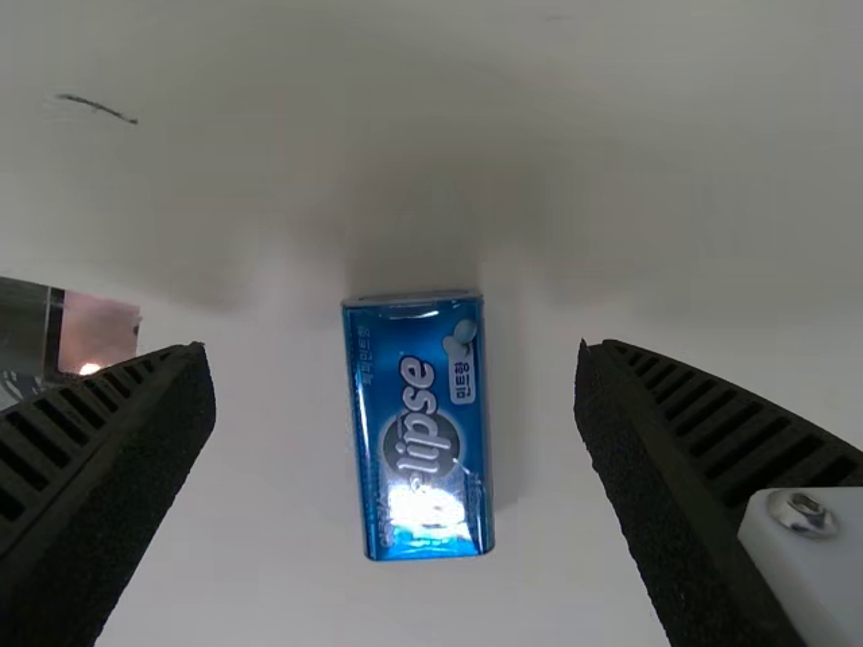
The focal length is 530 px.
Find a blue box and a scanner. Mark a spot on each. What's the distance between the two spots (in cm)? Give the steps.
Blue box: at (421, 430), depth ≈ 14.7 cm
Scanner: at (97, 336), depth ≈ 16.5 cm
Gap in the image plane ≈ 10.5 cm
Depth gap = 16.5 - 14.7 = 1.8 cm
Total distance = sqrt(gap in the image plane^2 + depth gap^2) = sqrt(10.5^2 + 1.8^2) = 10.7 cm
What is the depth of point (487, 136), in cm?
15.8
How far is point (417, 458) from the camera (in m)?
0.15
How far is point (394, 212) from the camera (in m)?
0.16
